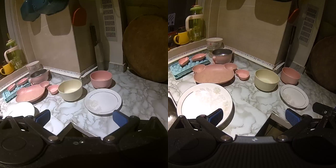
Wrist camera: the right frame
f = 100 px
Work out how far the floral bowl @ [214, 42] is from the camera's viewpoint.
54.1 cm.
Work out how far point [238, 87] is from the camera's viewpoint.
43.2 cm.
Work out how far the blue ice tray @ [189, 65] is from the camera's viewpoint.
47.0 cm.
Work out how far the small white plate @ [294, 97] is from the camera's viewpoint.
43.4 cm.
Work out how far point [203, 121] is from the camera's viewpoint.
7.9 cm.
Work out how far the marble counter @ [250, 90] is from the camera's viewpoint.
42.9 cm.
